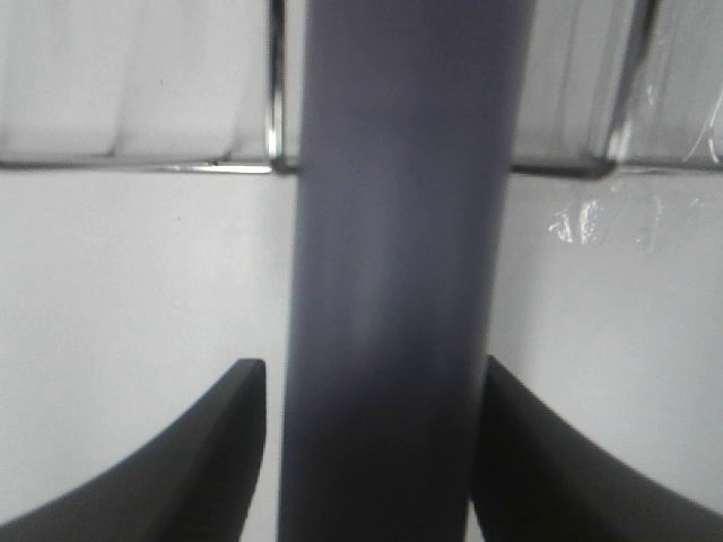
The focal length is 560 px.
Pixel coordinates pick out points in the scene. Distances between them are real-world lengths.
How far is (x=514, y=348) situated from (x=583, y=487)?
0.360 feet

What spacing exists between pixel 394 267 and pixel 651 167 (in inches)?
4.24

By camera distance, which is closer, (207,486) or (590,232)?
(207,486)

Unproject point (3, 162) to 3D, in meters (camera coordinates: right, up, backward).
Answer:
(-0.112, 0.028, -0.178)

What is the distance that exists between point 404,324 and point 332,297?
0.013 m

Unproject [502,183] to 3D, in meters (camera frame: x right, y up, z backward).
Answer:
(0.040, 0.020, -0.163)

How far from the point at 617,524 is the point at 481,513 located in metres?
0.048

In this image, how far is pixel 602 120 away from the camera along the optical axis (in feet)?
0.522

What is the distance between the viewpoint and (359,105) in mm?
88

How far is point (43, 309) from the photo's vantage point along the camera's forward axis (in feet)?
0.627

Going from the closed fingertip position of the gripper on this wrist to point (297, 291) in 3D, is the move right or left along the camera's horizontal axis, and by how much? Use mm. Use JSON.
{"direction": "left", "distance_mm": 21}

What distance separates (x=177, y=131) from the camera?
171 mm

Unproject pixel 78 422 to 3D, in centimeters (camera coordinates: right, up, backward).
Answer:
(-10.0, -6.0, -20.1)

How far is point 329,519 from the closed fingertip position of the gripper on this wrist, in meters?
0.028

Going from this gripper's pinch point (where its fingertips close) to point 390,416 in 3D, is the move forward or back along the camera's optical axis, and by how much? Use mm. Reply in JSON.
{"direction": "back", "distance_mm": 27}

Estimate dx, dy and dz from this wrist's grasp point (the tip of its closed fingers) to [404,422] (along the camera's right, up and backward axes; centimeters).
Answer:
(0.7, 0.3, 2.6)

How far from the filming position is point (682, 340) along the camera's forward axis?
0.174 metres

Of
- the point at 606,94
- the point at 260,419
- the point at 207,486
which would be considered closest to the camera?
the point at 207,486

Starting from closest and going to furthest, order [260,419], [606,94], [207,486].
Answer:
1. [207,486]
2. [260,419]
3. [606,94]

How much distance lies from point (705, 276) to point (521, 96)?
0.077m

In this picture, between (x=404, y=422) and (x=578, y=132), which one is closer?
(x=404, y=422)

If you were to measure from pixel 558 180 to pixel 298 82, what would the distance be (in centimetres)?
8.0

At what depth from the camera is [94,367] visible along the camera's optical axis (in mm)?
195

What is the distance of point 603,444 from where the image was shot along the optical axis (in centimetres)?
18.5

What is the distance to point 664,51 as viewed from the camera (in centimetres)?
15.3

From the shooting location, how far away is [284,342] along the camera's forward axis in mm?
186
